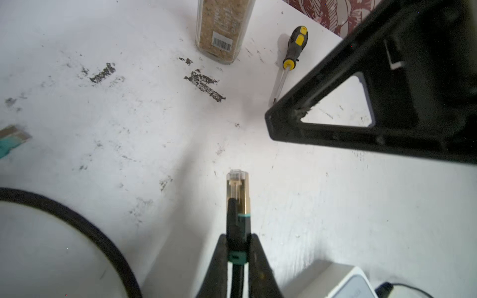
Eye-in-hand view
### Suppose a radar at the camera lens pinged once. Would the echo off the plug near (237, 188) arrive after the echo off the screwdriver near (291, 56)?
no

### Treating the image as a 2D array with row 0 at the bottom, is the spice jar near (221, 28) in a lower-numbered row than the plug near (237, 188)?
no

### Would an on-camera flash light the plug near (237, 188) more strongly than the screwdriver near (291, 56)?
yes

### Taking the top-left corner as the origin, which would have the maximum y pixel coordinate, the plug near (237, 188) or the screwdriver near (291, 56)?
the plug

